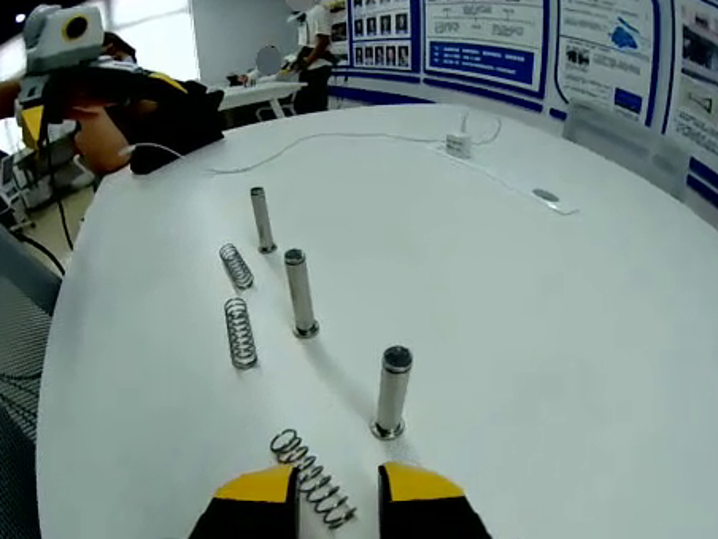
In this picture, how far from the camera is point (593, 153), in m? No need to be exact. Close to 0.74 m.
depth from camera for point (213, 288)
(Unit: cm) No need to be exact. It's about 25 cm away.
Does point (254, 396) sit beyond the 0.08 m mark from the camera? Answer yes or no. yes
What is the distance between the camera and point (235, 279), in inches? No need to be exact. 10 in.
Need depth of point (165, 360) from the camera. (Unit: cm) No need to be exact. The depth is 19 cm.
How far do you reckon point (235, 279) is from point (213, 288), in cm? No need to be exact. Estimated: 2 cm.
